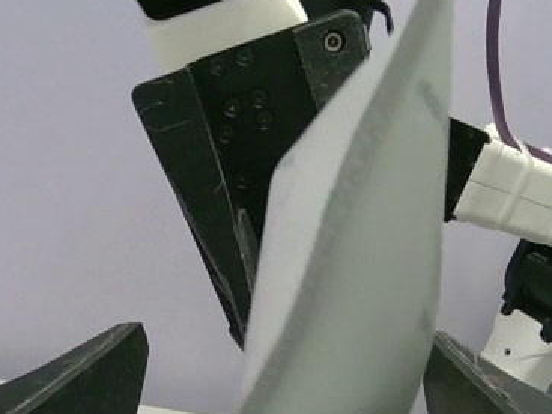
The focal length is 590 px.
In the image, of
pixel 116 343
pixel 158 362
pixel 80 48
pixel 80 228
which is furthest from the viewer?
pixel 158 362

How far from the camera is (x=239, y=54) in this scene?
0.212 m

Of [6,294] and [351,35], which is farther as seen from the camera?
[6,294]

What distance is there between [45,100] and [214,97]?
0.571 metres

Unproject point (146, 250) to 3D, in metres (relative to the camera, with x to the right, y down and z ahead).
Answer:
(-0.168, 0.058, 0.776)

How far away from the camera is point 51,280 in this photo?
0.781m

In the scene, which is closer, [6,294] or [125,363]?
[125,363]

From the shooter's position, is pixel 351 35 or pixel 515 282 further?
pixel 515 282

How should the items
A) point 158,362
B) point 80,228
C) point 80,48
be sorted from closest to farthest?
point 80,48
point 80,228
point 158,362

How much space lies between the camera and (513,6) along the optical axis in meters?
0.739

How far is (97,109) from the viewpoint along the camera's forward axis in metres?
0.727

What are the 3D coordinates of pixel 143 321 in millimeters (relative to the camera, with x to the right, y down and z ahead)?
(-180, 156, 802)

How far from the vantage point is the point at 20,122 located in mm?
728

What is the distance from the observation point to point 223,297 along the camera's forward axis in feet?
0.622

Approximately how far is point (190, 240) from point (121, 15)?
276mm

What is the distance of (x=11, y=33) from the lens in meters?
0.702

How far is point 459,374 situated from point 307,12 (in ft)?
0.660

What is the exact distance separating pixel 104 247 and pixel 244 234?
61.6cm

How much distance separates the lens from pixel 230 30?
0.222 m

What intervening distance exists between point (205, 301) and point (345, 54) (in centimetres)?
63.5

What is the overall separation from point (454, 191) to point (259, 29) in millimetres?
175

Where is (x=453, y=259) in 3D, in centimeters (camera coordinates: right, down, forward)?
(24.3, 7.2, 79.7)

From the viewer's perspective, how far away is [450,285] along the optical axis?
80.6 cm
